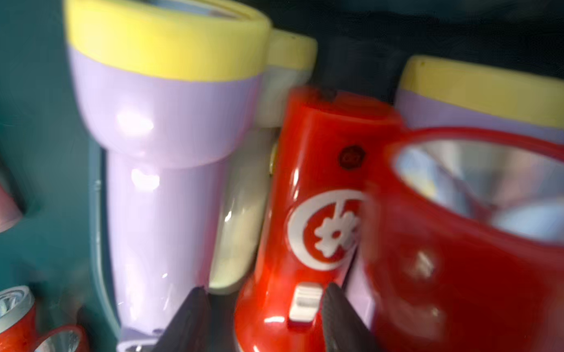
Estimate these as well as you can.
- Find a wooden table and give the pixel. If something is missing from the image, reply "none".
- none
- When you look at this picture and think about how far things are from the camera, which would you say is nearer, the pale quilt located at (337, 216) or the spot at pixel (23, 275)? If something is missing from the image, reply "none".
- none
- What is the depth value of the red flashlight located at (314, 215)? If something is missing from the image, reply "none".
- 9.0 cm
